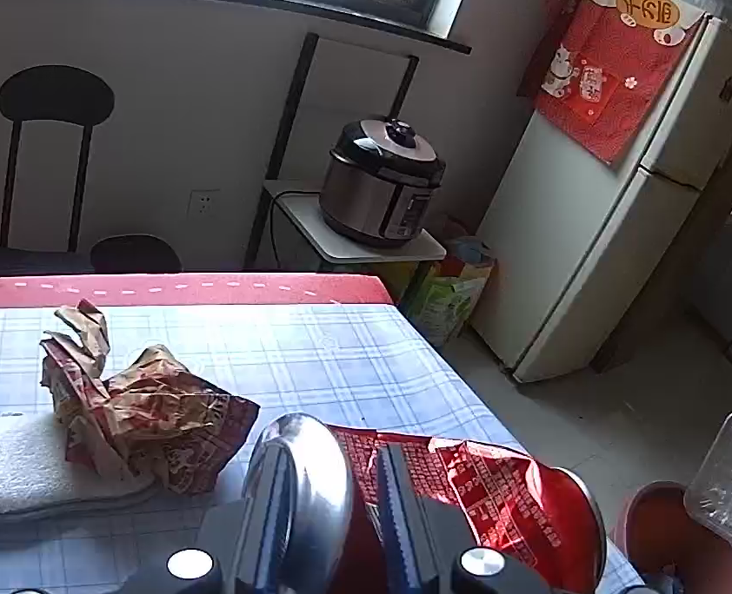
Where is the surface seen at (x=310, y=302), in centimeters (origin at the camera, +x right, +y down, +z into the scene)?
(-5.8, 0.6, 56.2)

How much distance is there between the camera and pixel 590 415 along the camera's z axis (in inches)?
71.15

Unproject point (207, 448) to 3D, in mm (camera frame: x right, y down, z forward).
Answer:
(-103, 99, 329)

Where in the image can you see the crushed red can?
(511, 511)

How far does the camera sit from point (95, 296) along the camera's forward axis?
0.461m

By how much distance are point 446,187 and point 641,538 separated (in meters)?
1.454

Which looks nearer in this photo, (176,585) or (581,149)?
(176,585)

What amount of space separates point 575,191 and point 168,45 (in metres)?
1.199

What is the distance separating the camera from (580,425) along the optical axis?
1744mm

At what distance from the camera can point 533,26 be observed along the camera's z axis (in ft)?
5.032

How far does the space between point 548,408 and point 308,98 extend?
1.268 metres

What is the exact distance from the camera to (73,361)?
0.309 m

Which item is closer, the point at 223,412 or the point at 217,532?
the point at 217,532

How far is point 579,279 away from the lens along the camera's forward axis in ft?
5.068

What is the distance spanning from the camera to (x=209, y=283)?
1.746 feet

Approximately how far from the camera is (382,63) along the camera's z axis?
1.403m

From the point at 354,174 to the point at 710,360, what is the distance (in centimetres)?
252.2

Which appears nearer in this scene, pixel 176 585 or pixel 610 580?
pixel 176 585

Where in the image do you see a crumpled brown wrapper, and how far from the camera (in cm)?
[148, 408], 30.9 cm
